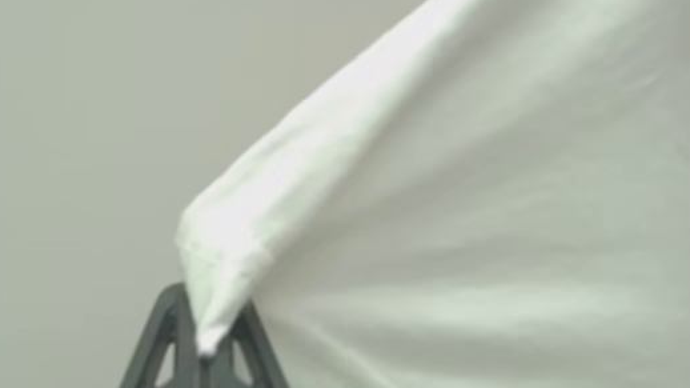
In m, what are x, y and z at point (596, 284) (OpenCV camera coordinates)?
(0.060, 0.023, 0.178)

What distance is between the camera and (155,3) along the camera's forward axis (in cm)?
46.7

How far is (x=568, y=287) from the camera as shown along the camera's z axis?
176 mm

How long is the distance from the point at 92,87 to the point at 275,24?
0.466ft

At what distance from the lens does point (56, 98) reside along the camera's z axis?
1.503 ft

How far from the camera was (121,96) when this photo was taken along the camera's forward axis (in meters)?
0.472

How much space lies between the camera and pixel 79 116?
466 millimetres

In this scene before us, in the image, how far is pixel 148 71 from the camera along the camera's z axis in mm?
474

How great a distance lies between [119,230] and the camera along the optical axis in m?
0.490

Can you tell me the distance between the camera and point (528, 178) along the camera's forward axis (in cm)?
17.0

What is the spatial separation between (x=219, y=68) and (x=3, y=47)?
0.524ft

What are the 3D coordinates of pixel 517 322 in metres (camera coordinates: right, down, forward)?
(0.041, 0.031, 0.170)

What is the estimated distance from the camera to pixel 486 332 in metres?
0.166

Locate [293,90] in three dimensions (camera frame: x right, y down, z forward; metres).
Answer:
(-0.039, -0.078, 0.506)
